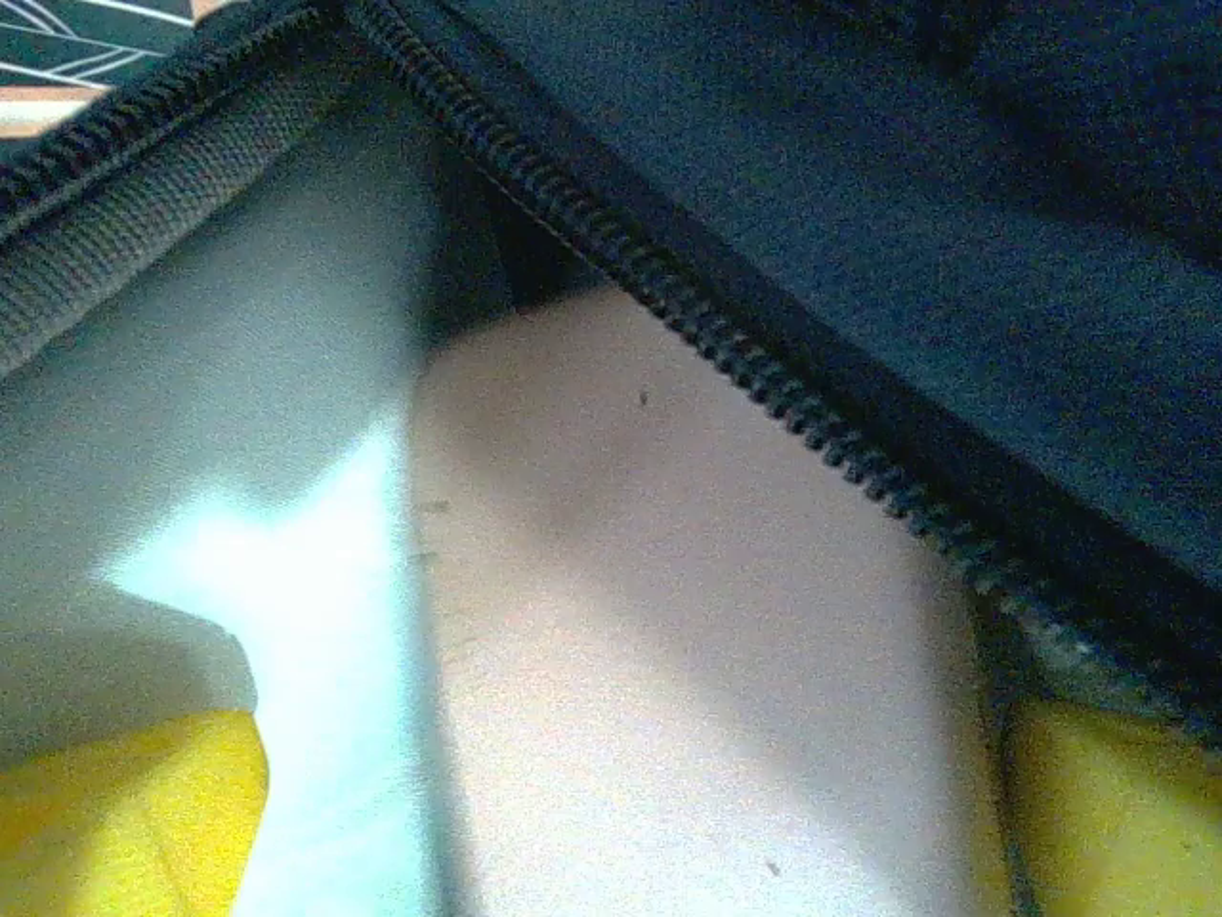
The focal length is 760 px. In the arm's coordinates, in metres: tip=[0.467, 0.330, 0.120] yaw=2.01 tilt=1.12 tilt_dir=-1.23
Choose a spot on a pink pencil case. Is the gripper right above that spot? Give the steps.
Pink pencil case: pixel (669, 631)
Going straight down, the gripper lands at: (745, 702)
Gap right in the picture: about -0.012 m
Gap up in the picture: about 0.006 m
Picture right, in the arm's axes = (cos(yaw), sin(yaw)) = (cos(2.01), sin(2.01)) = (-0.425, 0.905)
Picture up, in the arm's axes = (-sin(yaw), cos(yaw)) = (-0.905, -0.425)
Move = gap right * picture right + gap up * picture up = -0.012 * (-0.425, 0.905) + 0.006 * (-0.905, -0.425) = (0.000, -0.013) m
Goal = tip + move = (0.467, 0.330) + (0.000, -0.013) = (0.467, 0.317) m
Distance to move = sqrt(0.000^2 + (-0.013)^2) = 0.013 m
Lined up (within 0.02 m)? 0.013 < 0.02, so yes
